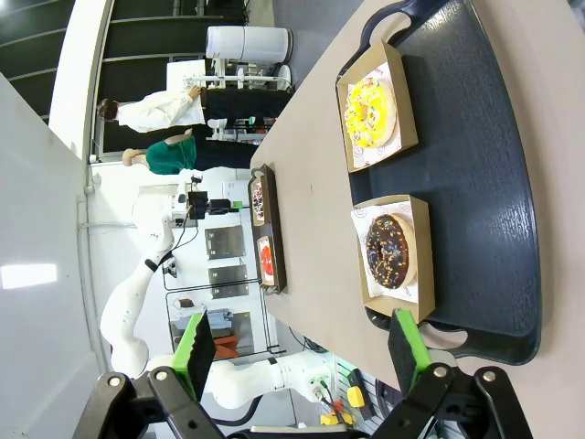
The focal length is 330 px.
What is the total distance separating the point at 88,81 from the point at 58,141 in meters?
1.288

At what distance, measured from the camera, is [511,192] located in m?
0.249

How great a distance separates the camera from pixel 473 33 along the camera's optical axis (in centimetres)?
25.2

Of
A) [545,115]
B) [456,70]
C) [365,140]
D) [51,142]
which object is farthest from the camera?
[51,142]

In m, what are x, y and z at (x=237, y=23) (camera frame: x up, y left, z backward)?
(3.430, 0.940, -4.786)

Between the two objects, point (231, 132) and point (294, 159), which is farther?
point (231, 132)

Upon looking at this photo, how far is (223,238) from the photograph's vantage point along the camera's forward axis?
4598mm

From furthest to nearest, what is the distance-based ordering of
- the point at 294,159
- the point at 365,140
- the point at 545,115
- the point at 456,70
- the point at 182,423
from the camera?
the point at 294,159, the point at 365,140, the point at 456,70, the point at 545,115, the point at 182,423

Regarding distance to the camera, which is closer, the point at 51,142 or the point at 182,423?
the point at 182,423

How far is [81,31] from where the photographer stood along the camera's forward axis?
375.9 centimetres

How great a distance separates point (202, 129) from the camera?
9.710ft

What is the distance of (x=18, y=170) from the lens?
2247mm

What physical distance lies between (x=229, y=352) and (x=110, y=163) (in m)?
3.177

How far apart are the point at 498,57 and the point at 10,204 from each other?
319.5 cm

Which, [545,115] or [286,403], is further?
[286,403]

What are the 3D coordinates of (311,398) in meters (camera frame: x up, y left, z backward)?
(-0.584, -0.062, -1.039)

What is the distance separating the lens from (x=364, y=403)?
0.807 metres

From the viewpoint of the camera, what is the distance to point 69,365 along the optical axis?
9.178ft

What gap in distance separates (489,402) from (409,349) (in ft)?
0.114

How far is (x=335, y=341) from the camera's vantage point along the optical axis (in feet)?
2.152

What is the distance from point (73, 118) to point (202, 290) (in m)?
3.083

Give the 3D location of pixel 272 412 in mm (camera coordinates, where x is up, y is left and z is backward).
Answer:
(-2609, 289, -4195)

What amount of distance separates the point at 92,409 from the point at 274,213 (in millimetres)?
866
